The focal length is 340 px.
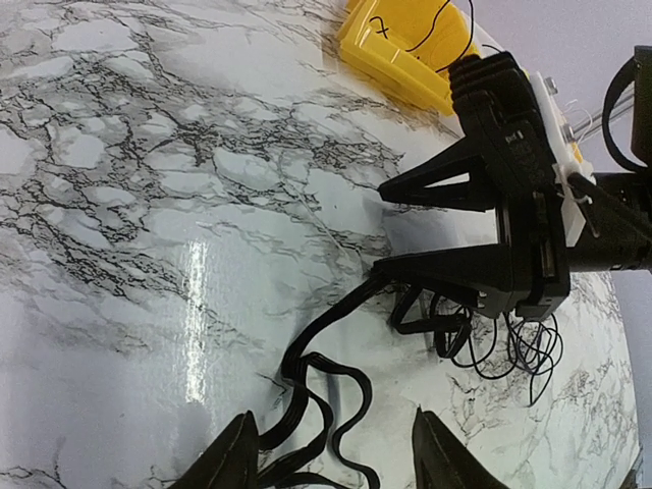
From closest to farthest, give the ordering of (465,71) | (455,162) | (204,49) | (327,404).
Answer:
1. (465,71)
2. (327,404)
3. (455,162)
4. (204,49)

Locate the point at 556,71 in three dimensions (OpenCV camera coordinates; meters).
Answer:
(0.434, -0.347, 0.505)

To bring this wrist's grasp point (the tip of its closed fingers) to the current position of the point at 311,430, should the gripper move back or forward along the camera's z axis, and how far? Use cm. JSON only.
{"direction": "forward", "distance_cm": 5.5}

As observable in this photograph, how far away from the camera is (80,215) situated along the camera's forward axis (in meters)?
0.127

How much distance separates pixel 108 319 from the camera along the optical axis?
0.120m

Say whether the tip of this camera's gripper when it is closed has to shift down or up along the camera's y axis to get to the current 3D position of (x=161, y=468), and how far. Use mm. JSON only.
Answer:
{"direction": "down", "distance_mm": 35}

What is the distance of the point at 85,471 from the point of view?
0.091 meters

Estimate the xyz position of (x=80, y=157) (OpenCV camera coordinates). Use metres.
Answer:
(-0.124, -0.046, 0.135)

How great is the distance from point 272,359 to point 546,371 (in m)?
0.273

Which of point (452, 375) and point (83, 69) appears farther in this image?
point (452, 375)

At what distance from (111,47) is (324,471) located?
274 mm

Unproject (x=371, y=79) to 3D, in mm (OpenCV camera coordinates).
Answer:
(36, -158, 290)

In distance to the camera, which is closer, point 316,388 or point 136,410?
point 136,410

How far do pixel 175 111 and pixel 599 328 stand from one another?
578 millimetres

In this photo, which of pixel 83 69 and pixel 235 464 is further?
pixel 83 69

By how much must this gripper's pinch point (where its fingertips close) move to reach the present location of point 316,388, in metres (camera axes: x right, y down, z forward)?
(-0.009, 0.014, 0.065)

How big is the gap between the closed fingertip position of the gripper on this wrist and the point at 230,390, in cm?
6.4

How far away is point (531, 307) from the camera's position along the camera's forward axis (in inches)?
5.79

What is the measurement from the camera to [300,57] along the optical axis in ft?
0.818

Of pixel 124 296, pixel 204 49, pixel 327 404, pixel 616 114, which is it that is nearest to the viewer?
pixel 124 296

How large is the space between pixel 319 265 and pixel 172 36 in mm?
190

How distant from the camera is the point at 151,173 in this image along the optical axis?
153mm

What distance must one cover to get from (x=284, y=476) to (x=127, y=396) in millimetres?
75

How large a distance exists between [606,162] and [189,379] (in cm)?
88.3

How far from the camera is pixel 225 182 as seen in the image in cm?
17.4

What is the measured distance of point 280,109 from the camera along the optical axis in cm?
21.5

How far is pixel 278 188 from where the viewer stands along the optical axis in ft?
0.624
